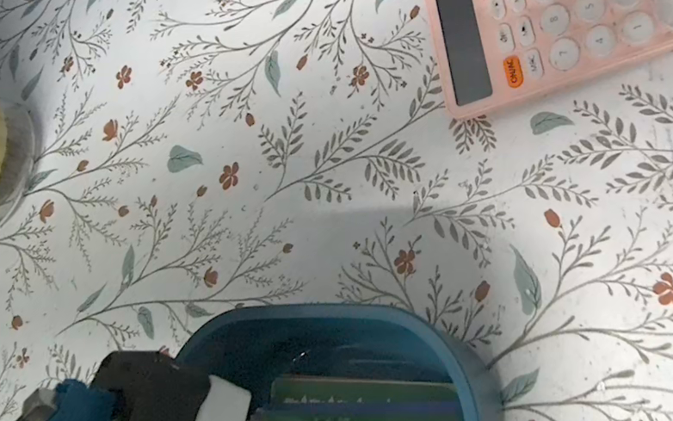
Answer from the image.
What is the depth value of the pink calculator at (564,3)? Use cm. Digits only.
28.2
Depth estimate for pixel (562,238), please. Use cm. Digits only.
27.7
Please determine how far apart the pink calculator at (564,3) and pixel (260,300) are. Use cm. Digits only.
23.9
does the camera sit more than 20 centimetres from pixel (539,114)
yes
